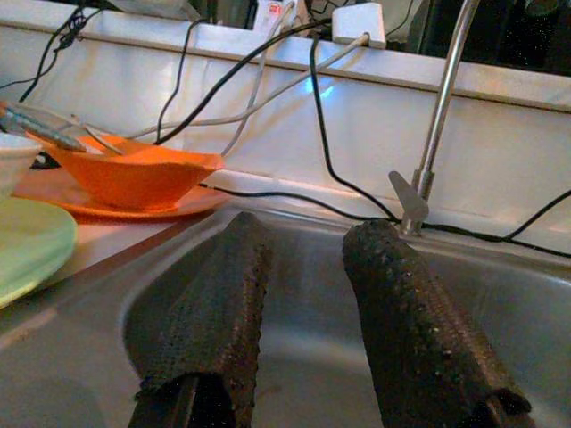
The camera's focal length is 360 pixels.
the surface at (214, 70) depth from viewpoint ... 52.3 cm
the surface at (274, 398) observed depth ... 38.9 cm
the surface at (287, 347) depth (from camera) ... 45.4 cm
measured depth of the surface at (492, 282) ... 43.6 cm
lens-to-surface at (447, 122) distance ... 50.3 cm
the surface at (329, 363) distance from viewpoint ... 45.3 cm
